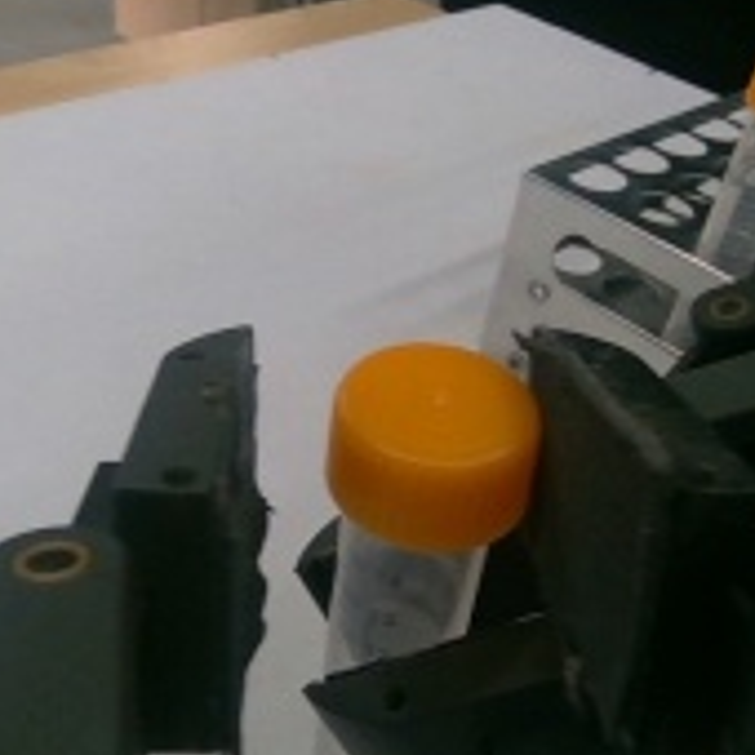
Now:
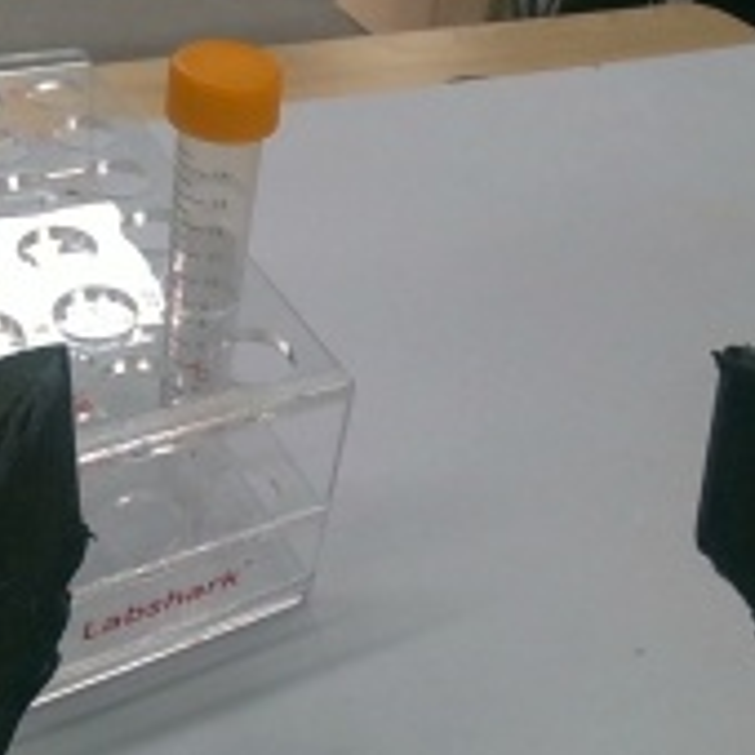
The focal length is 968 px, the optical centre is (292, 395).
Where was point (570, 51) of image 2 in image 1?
[263, 46]
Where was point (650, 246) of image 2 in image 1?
[308, 208]
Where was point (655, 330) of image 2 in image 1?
[305, 280]
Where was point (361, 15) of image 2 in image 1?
[142, 40]
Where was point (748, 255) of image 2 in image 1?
[396, 205]
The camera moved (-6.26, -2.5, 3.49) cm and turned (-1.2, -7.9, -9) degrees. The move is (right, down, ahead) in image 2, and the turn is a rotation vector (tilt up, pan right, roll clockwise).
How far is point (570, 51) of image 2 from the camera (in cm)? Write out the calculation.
Match in image 1: (263, 46)
Lens distortion: small
Corrected for the turn = (263, 46) rotated by (1.2, 7.9, 9) degrees = (454, 30)
Parallax in x = 454 - 570 = -116 px
Pixels from centre = 454 - 292 = 162 px
Depth = (focal length * move right - pixels from centre * move ahead) / parallax = (968 * (-6.26) - 162 * 3.49) / (-116) = (-6059.68 - 565.38) / (-116) = -6625.06 / (-116) = 57.1 cm
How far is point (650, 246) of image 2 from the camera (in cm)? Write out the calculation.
Match in image 1: (308, 208)
Lens distortion: small
Corrected for the turn = (308, 208) rotated by (1.2, 7.9, 9) degrees = (474, 200)
Parallax in x = 474 - 650 = -176 px
Pixels from centre = 474 - 292 = 182 px
Depth = (focal length * move right - pixels from centre * move ahead) / parallax = (968 * (-6.26) - 182 * 3.49) / (-176) = (-6059.68 - 635.18) / (-176) = -6694.86 / (-176) = 38.0 cm
